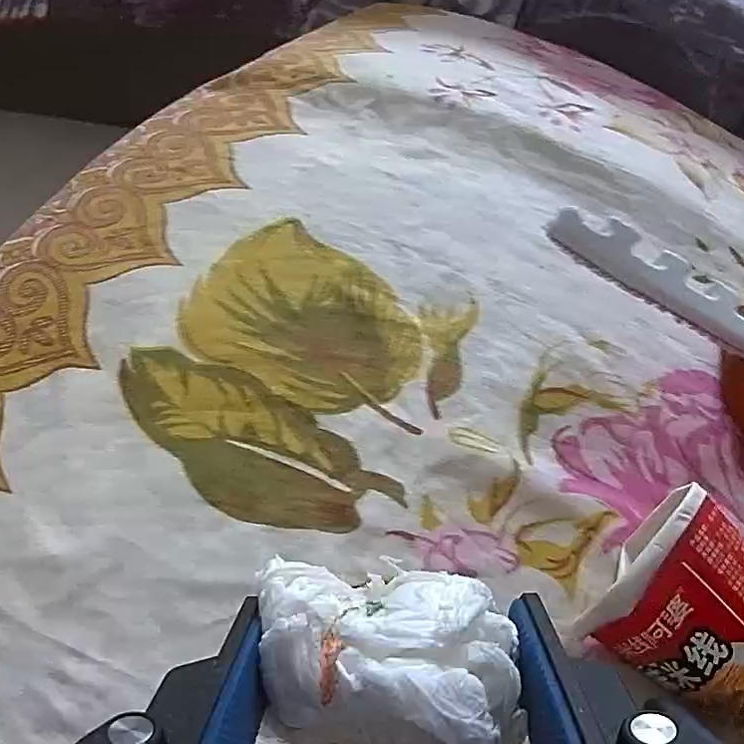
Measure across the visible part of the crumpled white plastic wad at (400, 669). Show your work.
Physical size ~ 4.3 cm
Opposite edges: (259, 658), (520, 679)
Apparent size = sqrt((520 - 259)**2 + (679 - 658)**2) = 262 px
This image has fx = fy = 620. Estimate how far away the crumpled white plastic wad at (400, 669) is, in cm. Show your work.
Depth = focal length * physical size / apparent size = 620 * 4.3 / 262 = 10.2 cm
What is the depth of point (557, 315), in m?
0.27
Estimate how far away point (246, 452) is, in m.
0.22
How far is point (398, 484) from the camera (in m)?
0.22
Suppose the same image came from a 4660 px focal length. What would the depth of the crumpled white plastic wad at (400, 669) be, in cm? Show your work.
Depth = focal length * physical size / apparent size = 4660 * 4.3 / 262 = 76.5 cm
